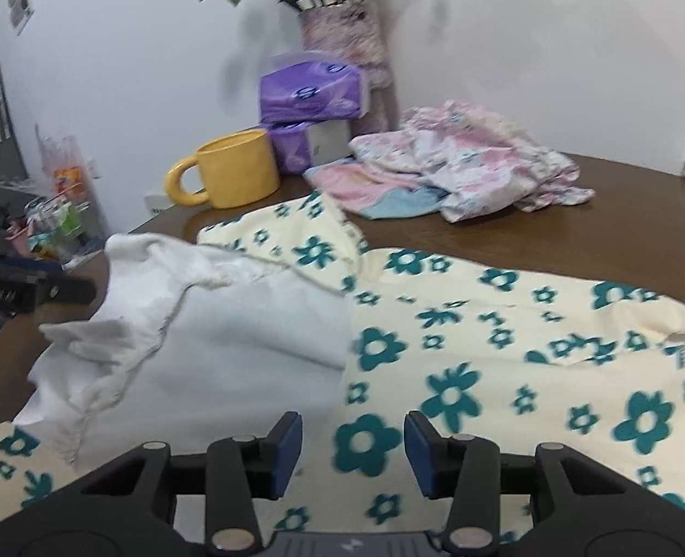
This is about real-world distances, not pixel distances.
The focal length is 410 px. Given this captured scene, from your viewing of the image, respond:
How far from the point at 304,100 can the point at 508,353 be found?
415 mm

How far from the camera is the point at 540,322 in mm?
217

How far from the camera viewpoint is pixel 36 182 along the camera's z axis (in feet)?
4.848

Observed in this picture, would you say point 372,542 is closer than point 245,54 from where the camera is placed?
Yes

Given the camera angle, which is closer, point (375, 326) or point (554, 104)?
point (375, 326)

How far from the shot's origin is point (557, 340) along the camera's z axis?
201mm

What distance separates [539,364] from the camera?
0.597 ft

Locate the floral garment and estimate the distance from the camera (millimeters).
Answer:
(518, 346), 205 millimeters

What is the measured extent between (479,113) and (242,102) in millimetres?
664

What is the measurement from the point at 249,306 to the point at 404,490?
0.172 metres

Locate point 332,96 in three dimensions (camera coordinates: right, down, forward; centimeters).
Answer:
(-1.4, -23.2, 48.1)

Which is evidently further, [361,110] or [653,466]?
[361,110]

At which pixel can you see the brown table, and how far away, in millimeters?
(654,226), 316 millimeters

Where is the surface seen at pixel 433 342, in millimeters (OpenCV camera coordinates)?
(50, 34, 216)

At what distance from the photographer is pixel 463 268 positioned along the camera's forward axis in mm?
277

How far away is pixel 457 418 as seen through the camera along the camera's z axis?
0.562ft

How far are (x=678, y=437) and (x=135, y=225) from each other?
1640 mm

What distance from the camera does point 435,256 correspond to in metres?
0.289

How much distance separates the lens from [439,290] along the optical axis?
0.264 m
